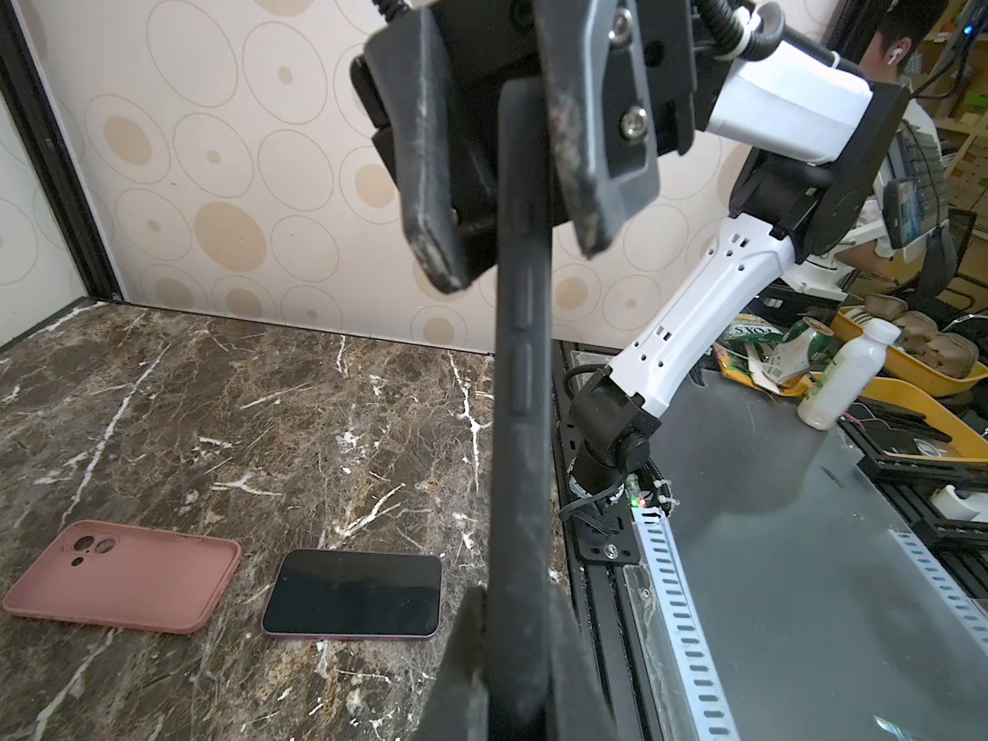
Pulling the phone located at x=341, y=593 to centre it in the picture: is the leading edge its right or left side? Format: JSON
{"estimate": "right"}

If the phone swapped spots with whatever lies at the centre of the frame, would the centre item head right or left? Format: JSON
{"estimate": "left"}

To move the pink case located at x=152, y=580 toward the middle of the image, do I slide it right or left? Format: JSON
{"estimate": "right"}

